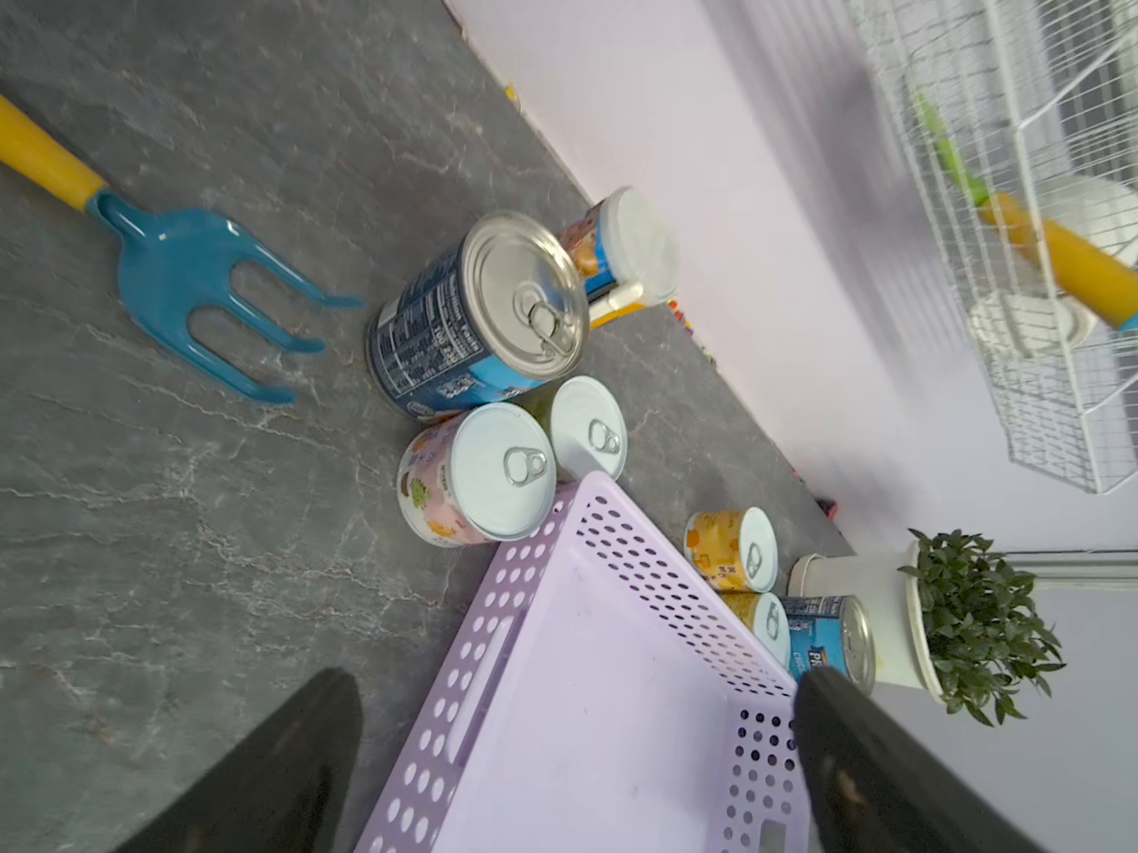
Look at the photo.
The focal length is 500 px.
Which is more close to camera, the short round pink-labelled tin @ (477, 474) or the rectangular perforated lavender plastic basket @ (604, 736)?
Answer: In this photo, of the short round pink-labelled tin @ (477, 474) and the rectangular perforated lavender plastic basket @ (604, 736), the one closer to the camera is the short round pink-labelled tin.
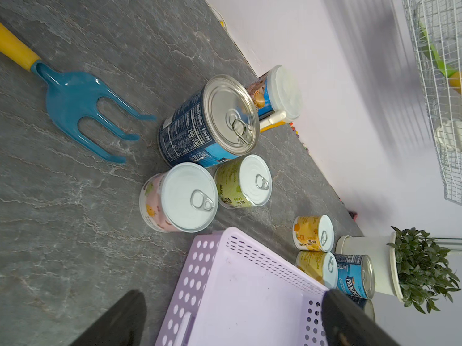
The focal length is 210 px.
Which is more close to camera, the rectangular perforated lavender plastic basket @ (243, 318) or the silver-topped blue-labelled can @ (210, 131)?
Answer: In this photo, of the rectangular perforated lavender plastic basket @ (243, 318) and the silver-topped blue-labelled can @ (210, 131), the one closer to the camera is the silver-topped blue-labelled can.
